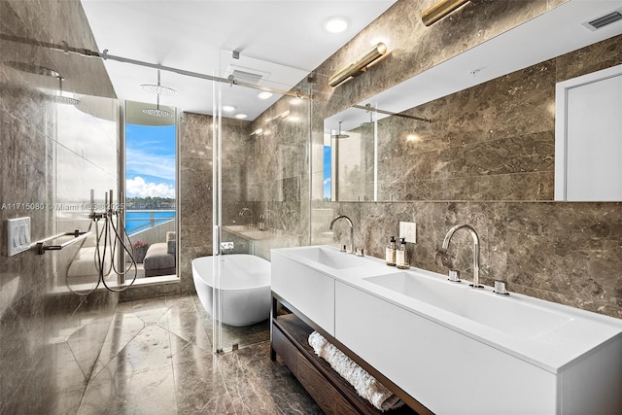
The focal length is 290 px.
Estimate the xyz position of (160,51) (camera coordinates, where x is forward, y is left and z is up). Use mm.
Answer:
(2514, 1292, 1338)

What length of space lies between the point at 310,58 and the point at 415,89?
127 centimetres

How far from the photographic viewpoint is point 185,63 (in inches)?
107

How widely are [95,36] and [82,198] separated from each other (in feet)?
4.44

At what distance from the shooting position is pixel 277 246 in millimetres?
2857

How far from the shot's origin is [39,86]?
1224 millimetres

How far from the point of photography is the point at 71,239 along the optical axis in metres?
1.64

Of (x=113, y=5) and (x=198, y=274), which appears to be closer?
(x=113, y=5)

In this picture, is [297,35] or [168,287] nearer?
[297,35]

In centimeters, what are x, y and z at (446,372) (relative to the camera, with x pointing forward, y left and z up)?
(95, -44, -54)

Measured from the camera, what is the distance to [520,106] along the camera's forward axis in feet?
3.99

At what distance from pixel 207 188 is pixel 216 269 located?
6.41ft

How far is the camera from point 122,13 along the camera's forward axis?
201 centimetres

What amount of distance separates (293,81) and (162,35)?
113 cm

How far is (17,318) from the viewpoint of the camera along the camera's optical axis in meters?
1.04

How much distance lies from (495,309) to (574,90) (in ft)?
2.90

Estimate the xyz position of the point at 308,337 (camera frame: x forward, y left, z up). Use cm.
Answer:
(193, 2, -86)

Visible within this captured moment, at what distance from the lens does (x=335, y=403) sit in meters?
1.52

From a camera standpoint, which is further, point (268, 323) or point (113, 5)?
point (268, 323)

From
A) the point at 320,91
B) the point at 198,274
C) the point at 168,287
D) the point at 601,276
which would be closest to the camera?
the point at 601,276

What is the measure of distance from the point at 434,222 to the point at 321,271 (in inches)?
27.0

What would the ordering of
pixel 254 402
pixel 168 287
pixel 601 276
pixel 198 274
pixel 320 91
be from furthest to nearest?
1. pixel 168 287
2. pixel 198 274
3. pixel 320 91
4. pixel 254 402
5. pixel 601 276

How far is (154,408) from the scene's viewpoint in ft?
5.98
